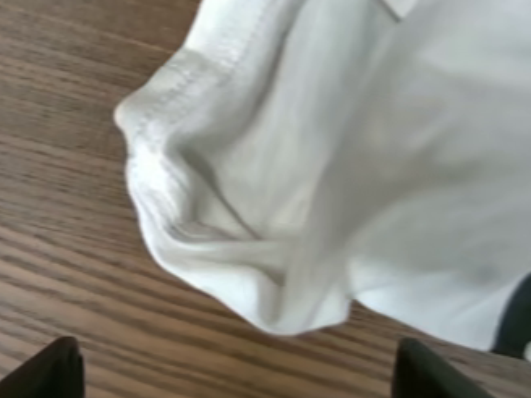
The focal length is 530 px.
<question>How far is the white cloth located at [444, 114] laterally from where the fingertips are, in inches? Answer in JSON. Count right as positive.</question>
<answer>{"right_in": 2.4}</answer>
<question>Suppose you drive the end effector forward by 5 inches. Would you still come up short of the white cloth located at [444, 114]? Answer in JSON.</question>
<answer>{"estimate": false}</answer>
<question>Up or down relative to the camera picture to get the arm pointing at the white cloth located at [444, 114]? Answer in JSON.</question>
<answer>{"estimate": "up"}</answer>
